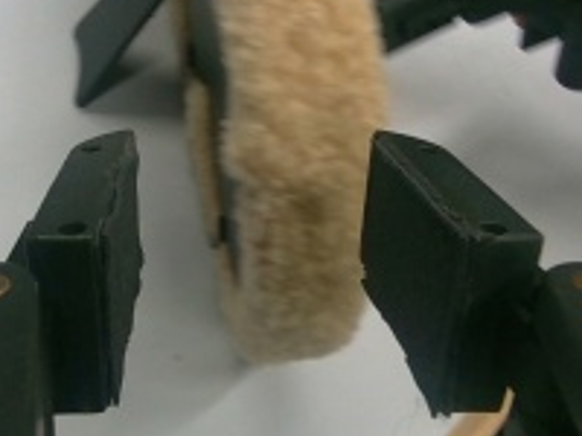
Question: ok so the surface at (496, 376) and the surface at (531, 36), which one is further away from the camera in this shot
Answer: surface at (531, 36)

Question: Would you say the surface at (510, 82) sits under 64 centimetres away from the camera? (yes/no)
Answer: Yes

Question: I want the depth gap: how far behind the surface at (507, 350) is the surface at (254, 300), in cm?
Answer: 5

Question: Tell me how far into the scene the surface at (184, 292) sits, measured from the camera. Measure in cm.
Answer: 21

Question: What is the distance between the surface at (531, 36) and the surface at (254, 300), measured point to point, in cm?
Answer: 19

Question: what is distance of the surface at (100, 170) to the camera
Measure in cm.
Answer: 10

